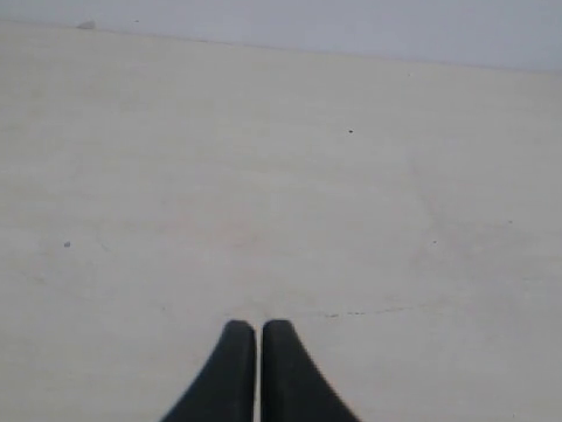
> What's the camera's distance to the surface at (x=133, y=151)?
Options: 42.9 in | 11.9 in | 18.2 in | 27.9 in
18.2 in
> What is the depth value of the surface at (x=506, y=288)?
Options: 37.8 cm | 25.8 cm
37.8 cm
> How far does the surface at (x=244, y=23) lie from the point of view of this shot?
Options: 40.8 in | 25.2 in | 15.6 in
25.2 in
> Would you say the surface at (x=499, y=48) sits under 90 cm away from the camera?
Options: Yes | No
Yes
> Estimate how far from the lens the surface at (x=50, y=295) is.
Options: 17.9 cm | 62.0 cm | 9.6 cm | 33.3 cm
33.3 cm
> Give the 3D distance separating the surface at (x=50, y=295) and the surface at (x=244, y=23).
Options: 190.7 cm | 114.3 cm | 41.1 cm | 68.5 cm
41.1 cm
